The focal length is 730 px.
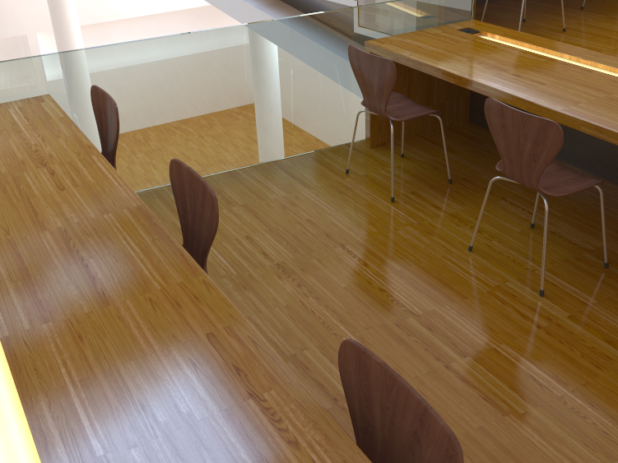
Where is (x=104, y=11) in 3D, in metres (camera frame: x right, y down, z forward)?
(-3.89, -4.17, 13.79)

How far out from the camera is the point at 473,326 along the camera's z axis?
8.74 feet

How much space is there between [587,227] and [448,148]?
106 centimetres

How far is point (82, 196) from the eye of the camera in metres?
2.37

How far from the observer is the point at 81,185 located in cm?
244

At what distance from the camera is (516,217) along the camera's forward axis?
336 cm

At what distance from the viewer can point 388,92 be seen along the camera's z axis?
11.0ft

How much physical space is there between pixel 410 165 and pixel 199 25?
1238cm

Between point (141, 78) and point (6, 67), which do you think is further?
point (141, 78)

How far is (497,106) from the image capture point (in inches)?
107

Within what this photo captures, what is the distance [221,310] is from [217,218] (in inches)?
16.9

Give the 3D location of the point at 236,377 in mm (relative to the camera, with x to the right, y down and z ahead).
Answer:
(-154, 310, 1556)

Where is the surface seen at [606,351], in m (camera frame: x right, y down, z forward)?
(1.02, 0.41, 2.51)

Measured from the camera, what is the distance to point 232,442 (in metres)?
1.39

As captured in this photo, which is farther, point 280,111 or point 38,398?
point 280,111

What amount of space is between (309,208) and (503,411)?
1.55 meters

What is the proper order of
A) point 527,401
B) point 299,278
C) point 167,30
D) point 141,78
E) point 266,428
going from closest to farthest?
1. point 266,428
2. point 527,401
3. point 299,278
4. point 141,78
5. point 167,30

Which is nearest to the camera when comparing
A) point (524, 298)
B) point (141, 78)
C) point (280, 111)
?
point (524, 298)

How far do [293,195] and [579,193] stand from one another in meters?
1.40

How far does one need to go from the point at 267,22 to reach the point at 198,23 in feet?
40.1

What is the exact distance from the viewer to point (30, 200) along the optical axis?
2.36 m

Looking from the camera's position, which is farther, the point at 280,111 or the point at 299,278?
the point at 280,111

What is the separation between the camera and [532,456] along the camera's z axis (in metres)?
2.12
